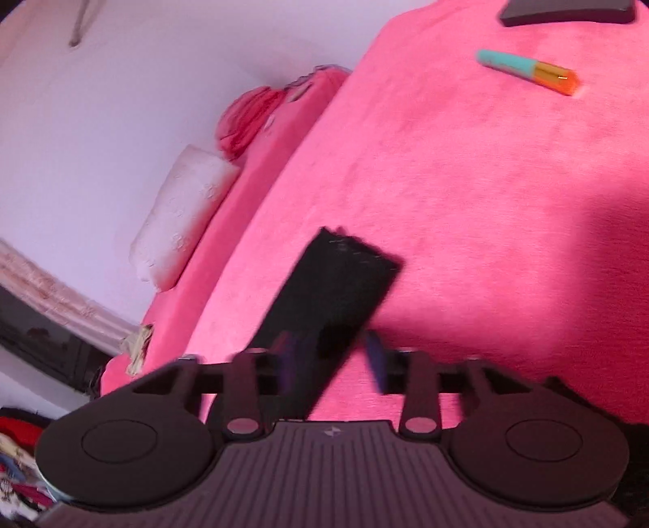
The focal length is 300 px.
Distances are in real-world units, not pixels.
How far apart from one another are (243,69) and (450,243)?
1393 millimetres

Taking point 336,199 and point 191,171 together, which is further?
point 191,171

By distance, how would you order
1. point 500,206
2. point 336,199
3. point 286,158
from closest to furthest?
point 500,206 → point 336,199 → point 286,158

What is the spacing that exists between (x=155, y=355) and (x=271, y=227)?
765mm

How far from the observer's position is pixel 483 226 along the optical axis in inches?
5.52

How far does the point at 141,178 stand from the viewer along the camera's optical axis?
3.909 feet

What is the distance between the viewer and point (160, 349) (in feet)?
2.77

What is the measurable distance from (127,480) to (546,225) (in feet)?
0.54

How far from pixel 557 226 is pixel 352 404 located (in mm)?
133

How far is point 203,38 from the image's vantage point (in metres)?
0.98

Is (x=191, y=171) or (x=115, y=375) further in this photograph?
(x=115, y=375)

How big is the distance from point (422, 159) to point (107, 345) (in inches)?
74.05

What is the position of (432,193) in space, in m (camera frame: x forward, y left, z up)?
(0.180, -0.064, 0.043)

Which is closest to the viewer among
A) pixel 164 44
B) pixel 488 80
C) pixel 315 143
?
pixel 488 80

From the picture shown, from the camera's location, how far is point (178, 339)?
2.799 ft

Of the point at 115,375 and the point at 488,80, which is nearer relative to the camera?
the point at 488,80

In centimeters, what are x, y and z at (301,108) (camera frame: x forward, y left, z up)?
(79.1, 8.0, 44.0)

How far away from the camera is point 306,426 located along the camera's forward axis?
0.187 ft

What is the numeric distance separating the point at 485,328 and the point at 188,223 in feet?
3.01

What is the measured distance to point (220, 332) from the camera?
0.38 m

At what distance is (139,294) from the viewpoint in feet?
4.52

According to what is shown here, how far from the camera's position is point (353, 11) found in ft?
1.68

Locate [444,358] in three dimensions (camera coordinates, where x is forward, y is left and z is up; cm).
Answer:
(12.9, -5.3, -4.5)
